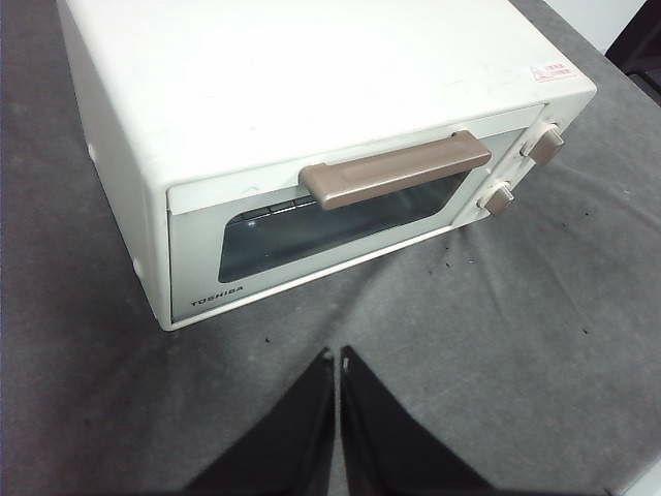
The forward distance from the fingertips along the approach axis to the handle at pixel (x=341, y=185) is 14.8 cm.
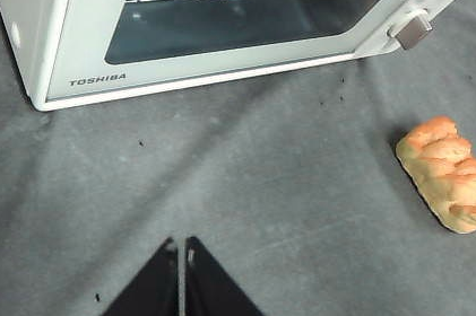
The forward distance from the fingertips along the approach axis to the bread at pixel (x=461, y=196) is 27.7 cm.
